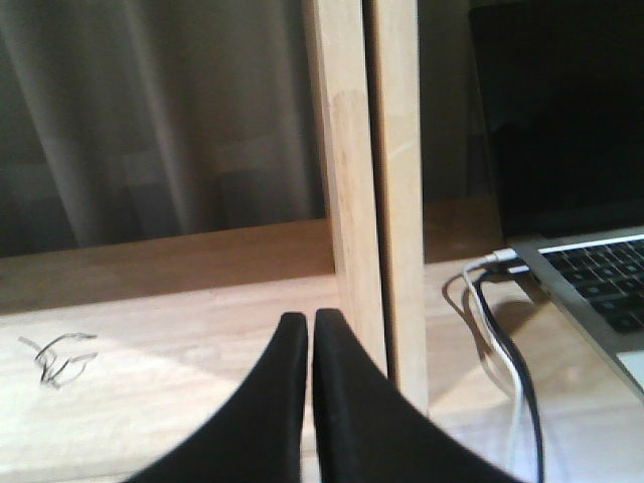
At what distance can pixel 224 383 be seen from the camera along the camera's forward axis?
1.178 ft

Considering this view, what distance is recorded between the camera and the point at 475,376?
1.097ft

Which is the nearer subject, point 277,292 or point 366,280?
point 366,280

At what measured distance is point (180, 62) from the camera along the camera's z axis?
578mm

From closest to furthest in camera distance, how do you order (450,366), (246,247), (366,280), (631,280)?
(366,280)
(450,366)
(631,280)
(246,247)

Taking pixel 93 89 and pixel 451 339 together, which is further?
pixel 93 89

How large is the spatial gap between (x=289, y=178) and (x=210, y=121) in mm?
119

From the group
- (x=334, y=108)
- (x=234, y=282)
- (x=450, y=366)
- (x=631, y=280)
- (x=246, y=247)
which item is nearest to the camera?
(x=334, y=108)

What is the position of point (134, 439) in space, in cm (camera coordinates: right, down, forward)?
(-11.4, 14.2, 32.4)

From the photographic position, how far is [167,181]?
0.635 metres

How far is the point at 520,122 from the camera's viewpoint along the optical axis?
1.530 feet

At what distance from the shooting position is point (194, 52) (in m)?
0.574

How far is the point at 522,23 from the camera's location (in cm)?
46.1

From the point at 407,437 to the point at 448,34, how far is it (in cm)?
55.0

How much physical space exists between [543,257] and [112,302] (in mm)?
394

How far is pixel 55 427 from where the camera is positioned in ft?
1.111

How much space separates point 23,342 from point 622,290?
0.473 metres

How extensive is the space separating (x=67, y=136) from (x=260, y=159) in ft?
0.725

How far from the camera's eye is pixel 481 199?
58.7 cm

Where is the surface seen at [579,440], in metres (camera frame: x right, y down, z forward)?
(0.156, 0.128, 0.291)

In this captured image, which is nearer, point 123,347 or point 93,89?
point 123,347

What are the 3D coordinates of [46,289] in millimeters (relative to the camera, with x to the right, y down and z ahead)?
(-261, 68, 496)

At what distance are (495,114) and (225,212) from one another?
348 mm
